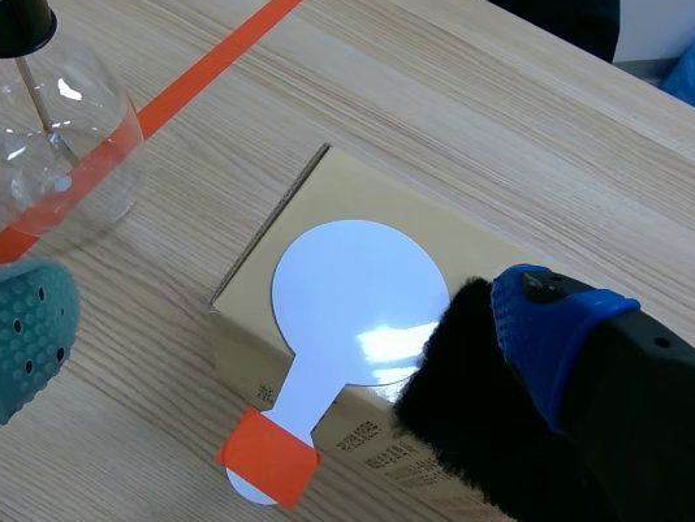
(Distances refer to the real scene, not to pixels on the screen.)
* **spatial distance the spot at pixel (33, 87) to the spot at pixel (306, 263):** 141 millimeters
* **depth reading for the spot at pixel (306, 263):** 205 millimeters
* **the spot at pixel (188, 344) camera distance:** 286 millimeters
